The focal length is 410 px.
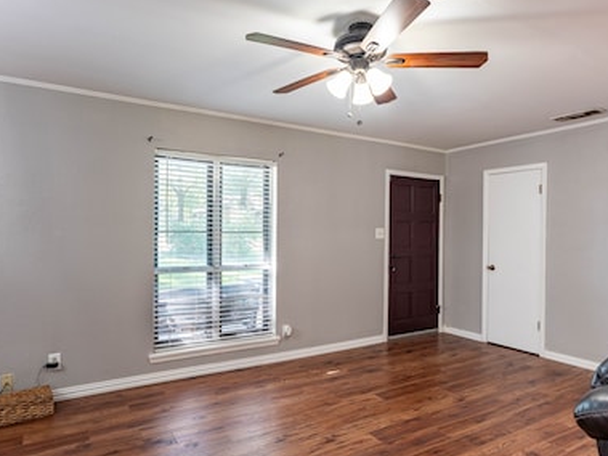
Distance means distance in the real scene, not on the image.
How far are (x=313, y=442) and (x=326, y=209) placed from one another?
8.17 feet

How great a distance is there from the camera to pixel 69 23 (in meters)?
2.20

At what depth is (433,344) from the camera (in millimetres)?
4881

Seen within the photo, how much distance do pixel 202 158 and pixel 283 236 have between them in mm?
1110

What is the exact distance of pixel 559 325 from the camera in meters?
4.28

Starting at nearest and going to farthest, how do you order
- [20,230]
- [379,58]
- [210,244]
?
[379,58], [20,230], [210,244]

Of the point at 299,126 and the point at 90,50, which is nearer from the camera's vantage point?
the point at 90,50

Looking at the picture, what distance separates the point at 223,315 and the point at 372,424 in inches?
68.0

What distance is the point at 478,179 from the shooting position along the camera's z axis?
201 inches

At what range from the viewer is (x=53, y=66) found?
2.79 m

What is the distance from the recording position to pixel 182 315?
3685 mm

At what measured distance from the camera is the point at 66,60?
2677mm

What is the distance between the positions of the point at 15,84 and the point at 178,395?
2.69m

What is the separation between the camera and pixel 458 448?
2527 millimetres

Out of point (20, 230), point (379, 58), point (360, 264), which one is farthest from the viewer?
point (360, 264)

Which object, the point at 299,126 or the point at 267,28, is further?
the point at 299,126

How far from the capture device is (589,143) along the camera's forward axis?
409 cm

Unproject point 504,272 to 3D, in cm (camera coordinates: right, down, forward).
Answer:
(234, 52, 480)

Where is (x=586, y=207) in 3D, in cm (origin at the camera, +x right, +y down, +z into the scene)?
(280, -20, 410)

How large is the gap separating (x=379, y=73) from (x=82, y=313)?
286 centimetres

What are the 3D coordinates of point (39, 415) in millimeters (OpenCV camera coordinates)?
(-1877, 1328, 2858)

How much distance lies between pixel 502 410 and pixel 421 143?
3.16 m

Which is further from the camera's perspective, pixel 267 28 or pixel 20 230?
pixel 20 230
